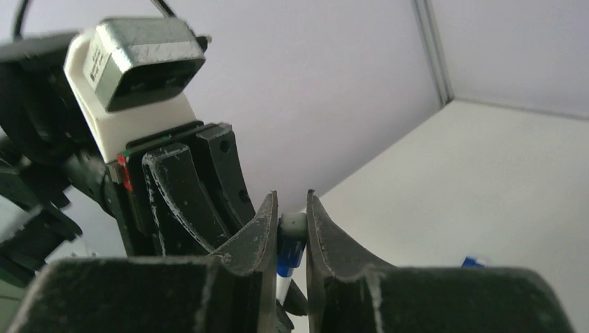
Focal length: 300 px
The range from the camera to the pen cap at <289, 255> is 12.2 centimetres.
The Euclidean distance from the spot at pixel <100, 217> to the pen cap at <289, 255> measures 65.7 centimetres.
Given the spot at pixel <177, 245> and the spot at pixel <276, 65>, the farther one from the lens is the spot at pixel <276, 65>.
